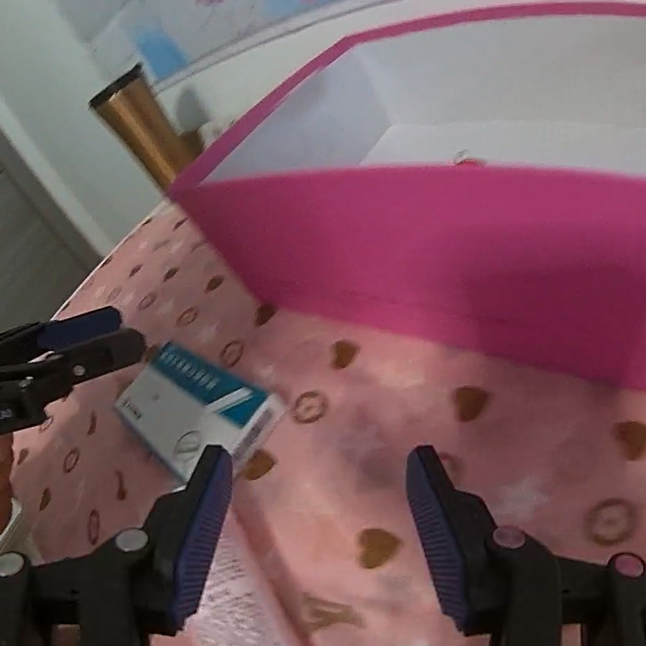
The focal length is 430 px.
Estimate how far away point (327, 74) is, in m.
0.31
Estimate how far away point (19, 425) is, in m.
0.15
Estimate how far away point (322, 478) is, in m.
0.20
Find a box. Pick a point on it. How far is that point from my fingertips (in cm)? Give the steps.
Where the fingertips would meet: at (320, 467), depth ≈ 12.9 cm
Box: at (184, 406), depth ≈ 24.3 cm
Forward = object depth − fingertip depth = 24.3 − 12.9 = 11.4 cm
Right of the fingertips ≈ -7.9 cm
Down from the fingertips ≈ -0.3 cm
Total distance = √(forward² + right² + down²) = √(11.4² + (-7.9)² + (-0.3)²) = 13.9 cm
